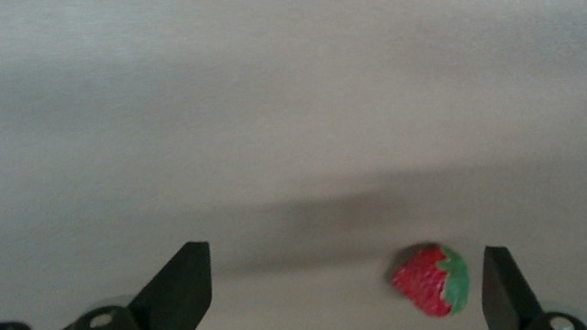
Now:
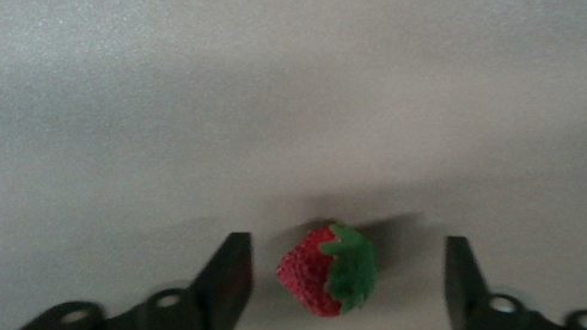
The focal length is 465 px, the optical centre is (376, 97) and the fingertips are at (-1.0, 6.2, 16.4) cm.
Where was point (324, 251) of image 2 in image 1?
[441, 268]
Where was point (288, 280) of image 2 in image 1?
[407, 288]
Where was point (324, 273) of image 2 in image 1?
[441, 284]
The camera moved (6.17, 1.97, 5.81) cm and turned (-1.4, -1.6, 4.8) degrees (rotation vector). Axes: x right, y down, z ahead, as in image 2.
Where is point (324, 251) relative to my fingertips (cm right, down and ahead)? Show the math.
In image 1: (441, 268)
Lens distortion: small
Corrected for the turn = (441, 268) rotated by (1.4, 1.6, -4.8) degrees = (467, 249)
Disparity in x = 467 − 324 = 143 px
Pixels from centre = 467 − 376 = 91 px
Depth = (focal length × move right − pixels from centre × move ahead) ÷ disparity = (465 × 6.17 − 91 × 5.81) ÷ 143 = (2869.05 − 528.71) ÷ 143 = 2340.34 ÷ 143 = 16.4 cm
Right of the camera = (x − centre x) × depth ÷ focal length = (324 − 376) × 16.4 ÷ 465 = -1.8 cm
Down from the camera = (y − centre y) × depth ÷ focal length = (251 − 97) × 16.4 ÷ 465 = 5.4 cm
Offset = (right, down, depth) − fingertips = (-1.8, 5.4, 16.4) − (-1.0, 6.2, 16.4) = (-0.8, -0.8, 0.0) cm
Would the fingertips close on that exact spot? yes
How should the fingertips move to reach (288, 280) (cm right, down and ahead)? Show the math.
In image 1: (407, 288)
Lens distortion: small
Corrected for the turn = (407, 288) rotated by (1.4, 1.6, -4.8) degrees = (435, 272)
Disparity in x = 435 − 288 = 147 px
Pixels from centre = 435 − 376 = 59 px
Depth = (focal length × move right − pixels from centre × move ahead) ÷ disparity = (465 × 6.17 − 59 × 5.81) ÷ 147 = (2869.05 − 342.79) ÷ 147 = 2526.26 ÷ 147 = 17.2 cm
Right of the camera = (x − centre x) × depth ÷ focal length = (288 − 376) × 17.2 ÷ 465 = -3.3 cm
Down from the camera = (y − centre y) × depth ÷ focal length = (280 − 97) × 17.2 ÷ 465 = 6.8 cm
Offset = (right, down, depth) − fingertips = (-3.3, 6.8, 17.2) − (-1.0, 6.2, 16.4) = (-2.3, 0.6, 0.8) cm
Would the fingertips close on that exact spot? maybe
